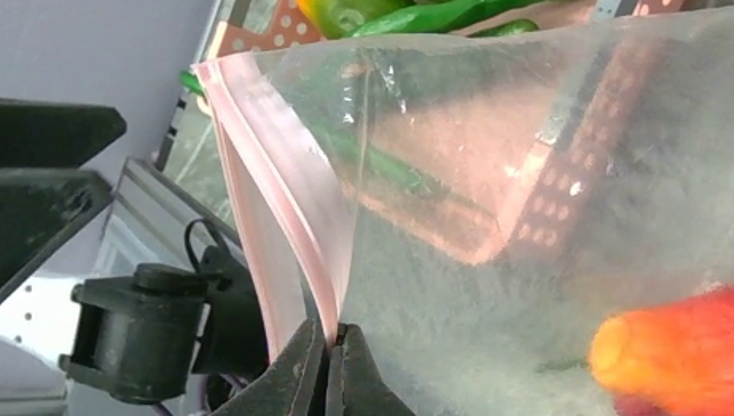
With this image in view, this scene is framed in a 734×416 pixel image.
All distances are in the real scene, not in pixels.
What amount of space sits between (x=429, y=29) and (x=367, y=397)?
0.344 m

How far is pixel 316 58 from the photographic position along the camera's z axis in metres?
0.188

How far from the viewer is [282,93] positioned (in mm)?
163

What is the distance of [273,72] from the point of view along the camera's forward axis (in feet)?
0.552

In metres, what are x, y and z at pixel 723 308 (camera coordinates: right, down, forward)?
(0.132, 0.037, 0.256)

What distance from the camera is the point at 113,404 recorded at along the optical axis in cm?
68.6

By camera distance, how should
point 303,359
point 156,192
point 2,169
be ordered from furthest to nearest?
point 156,192
point 2,169
point 303,359

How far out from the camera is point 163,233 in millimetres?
672

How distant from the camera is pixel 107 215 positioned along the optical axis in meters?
0.755

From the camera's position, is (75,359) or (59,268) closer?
(75,359)

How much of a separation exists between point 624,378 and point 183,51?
60.4cm

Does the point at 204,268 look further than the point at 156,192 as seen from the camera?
No

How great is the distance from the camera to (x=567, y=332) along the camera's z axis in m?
0.262

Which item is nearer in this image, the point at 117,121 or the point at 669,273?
the point at 669,273

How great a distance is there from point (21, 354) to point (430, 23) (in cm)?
58.9

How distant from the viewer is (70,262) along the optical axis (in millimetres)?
744

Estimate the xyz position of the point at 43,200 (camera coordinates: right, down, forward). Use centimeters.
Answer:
(-10.7, -0.2, 22.6)

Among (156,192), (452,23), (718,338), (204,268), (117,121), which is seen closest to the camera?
(718,338)

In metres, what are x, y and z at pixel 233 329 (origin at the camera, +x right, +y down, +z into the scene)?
(-0.096, 0.087, 0.489)

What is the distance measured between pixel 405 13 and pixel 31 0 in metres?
0.391

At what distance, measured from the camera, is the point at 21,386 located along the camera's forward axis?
75.1cm

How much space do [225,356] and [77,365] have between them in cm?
10.1

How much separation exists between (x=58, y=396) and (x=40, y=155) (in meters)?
0.543
